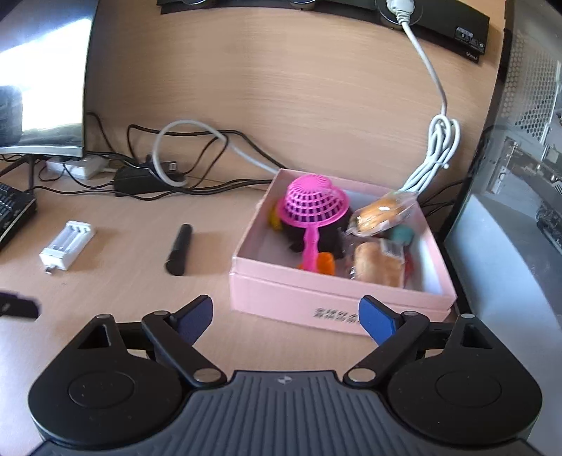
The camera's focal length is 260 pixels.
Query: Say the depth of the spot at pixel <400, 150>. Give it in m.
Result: 0.342m
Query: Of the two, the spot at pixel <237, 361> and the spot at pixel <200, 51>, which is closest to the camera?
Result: The spot at pixel <237, 361>
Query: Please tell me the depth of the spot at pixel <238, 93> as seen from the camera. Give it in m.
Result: 0.337m
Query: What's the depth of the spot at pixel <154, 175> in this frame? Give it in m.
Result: 0.359m
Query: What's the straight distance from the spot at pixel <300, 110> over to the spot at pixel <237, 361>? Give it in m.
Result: 0.323m
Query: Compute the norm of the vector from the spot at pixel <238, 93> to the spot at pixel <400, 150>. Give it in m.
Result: 0.252m
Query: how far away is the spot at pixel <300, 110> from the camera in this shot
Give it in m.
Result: 0.340m
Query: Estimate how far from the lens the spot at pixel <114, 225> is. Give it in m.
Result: 0.304m
